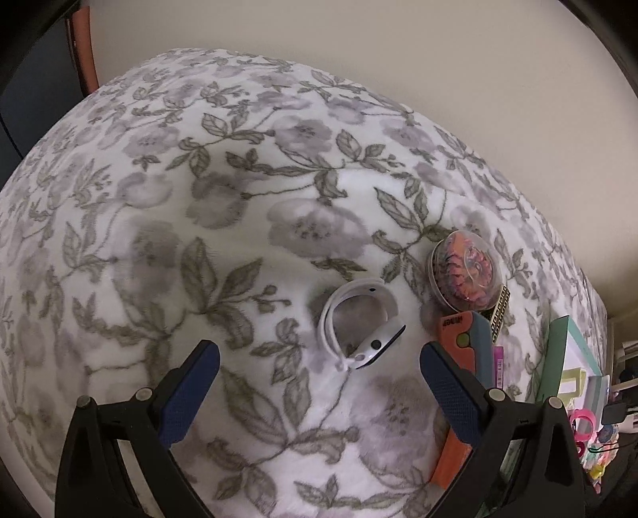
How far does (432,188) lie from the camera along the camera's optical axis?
22.0 cm

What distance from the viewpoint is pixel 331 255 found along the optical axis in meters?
0.178

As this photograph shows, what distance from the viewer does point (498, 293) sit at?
0.566 ft

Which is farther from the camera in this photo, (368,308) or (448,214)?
(448,214)

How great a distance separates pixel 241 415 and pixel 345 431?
6.7 centimetres

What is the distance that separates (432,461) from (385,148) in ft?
0.996

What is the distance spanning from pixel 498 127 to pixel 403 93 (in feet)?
0.527

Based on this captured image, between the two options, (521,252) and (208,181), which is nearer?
(208,181)

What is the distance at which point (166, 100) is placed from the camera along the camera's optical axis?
224 millimetres

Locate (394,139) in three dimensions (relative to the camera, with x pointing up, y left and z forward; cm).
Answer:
(16.0, -9.2, 25.1)

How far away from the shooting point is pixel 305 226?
0.602 feet

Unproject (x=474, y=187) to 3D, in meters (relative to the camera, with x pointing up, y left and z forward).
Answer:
(0.109, -0.197, 0.250)

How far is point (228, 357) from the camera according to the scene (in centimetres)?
13.9

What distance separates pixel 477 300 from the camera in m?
0.164

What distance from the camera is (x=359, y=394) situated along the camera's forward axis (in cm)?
14.5

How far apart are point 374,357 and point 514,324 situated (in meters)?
0.184

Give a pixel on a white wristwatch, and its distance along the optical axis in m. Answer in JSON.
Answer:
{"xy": [359, 323], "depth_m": 0.163}
